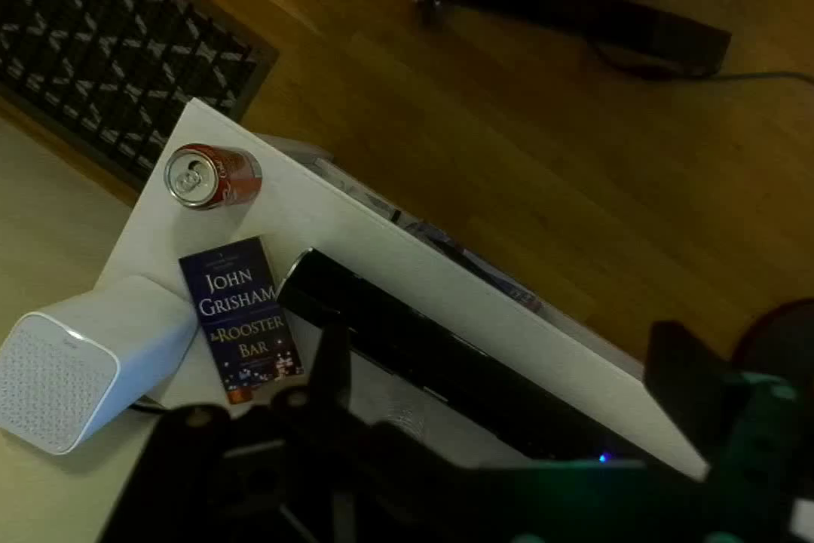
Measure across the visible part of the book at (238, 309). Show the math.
Actual size ≈ 17.2 cm
Edge pixels: (218, 247), (263, 382)
Apparent size = √((263 − 218)² + (382 − 247)²) = 142 px
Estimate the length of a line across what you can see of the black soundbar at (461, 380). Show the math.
Actual size ≈ 7.0 cm
Edge pixels: (448, 403), (480, 350)
Apparent size = √((480 − 448)² + (403 − 350)²) = 62 px
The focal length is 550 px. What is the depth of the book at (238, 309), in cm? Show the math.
Depth = focal length × actual size ÷ apparent size = 550 × 17.2 ÷ 142 = 66.6 cm
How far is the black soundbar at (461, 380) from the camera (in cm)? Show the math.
Depth = focal length × actual size ÷ apparent size = 550 × 7.0 ÷ 62 = 62.1 cm
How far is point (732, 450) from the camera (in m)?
0.09
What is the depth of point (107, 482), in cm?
64.1
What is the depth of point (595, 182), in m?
1.17
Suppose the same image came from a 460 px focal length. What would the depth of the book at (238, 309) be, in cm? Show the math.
Depth = focal length × actual size ÷ apparent size = 460 × 17.2 ÷ 142 = 55.7 cm
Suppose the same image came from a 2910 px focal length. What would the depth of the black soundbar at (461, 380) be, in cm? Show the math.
Depth = focal length × actual size ÷ apparent size = 2910 × 7.0 ÷ 62 = 328.5 cm
